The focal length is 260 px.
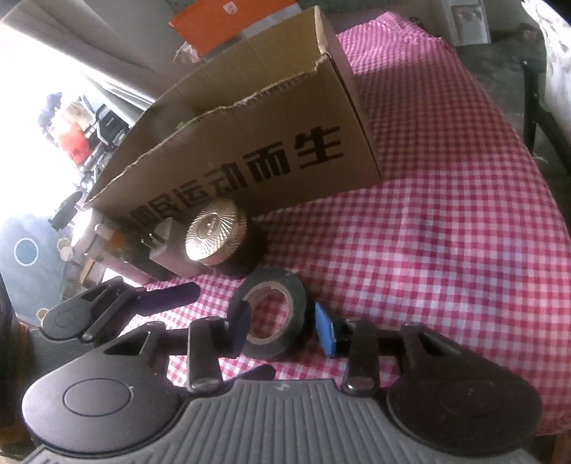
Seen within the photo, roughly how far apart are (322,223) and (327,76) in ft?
0.362

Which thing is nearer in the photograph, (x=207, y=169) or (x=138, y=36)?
(x=207, y=169)

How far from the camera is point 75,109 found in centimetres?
156.1

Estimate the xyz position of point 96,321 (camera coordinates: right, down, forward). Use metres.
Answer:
(-0.127, 0.053, 0.143)

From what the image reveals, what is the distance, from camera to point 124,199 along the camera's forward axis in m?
0.228

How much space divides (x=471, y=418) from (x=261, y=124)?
0.169 meters

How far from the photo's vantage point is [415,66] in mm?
236

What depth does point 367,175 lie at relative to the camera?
187mm

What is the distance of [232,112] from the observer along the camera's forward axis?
0.145 meters

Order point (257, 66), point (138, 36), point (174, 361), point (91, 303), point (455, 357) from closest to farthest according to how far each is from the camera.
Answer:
point (455, 357), point (91, 303), point (174, 361), point (257, 66), point (138, 36)

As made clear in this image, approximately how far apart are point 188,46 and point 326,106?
99.3 cm

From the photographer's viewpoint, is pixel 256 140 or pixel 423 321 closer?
pixel 423 321

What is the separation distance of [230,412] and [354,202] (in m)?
0.176

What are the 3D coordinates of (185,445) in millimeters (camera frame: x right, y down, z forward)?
(-18, 38, 37)

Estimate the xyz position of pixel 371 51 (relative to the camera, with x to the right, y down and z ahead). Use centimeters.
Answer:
(12.7, -27.8, 29.9)

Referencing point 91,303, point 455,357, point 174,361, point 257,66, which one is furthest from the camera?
point 257,66

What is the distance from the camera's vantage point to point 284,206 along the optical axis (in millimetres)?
230

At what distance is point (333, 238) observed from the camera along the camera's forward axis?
19.2 centimetres

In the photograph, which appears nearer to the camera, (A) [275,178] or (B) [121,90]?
(A) [275,178]

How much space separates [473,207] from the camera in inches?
5.68

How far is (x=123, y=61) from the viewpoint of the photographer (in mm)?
861

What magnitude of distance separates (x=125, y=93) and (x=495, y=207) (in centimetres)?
140.7

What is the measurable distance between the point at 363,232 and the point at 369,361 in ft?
0.410
